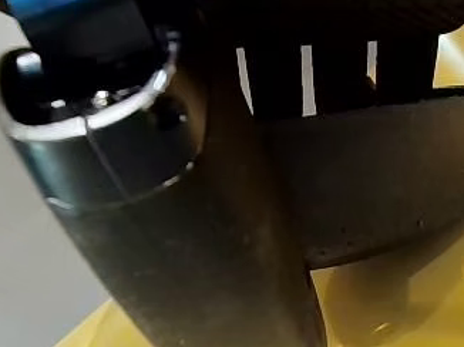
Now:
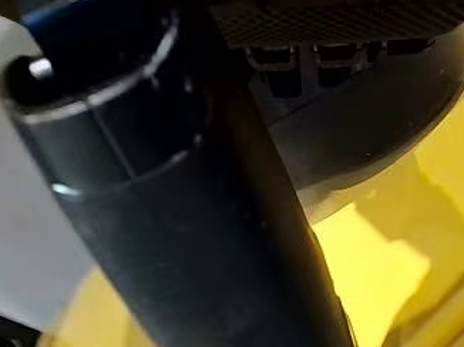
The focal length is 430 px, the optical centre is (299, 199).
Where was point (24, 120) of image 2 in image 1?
on the gripper
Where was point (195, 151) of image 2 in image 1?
on the gripper
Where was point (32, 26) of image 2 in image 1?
on the gripper
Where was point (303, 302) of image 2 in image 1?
on the gripper
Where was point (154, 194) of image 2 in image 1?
on the gripper
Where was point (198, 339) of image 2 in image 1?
on the gripper
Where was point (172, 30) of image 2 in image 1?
on the gripper
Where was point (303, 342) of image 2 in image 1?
on the gripper
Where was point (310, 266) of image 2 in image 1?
on the gripper
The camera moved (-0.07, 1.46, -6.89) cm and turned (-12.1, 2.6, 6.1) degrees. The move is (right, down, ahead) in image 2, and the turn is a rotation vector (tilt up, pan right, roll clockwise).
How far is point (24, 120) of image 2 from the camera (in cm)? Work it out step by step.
Same point in image 1: it moves with the camera, so can't triangulate
Estimated depth ~ 5.5 cm
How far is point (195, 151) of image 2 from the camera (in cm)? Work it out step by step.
Same point in image 1: it moves with the camera, so can't triangulate
Estimated depth ~ 5.8 cm
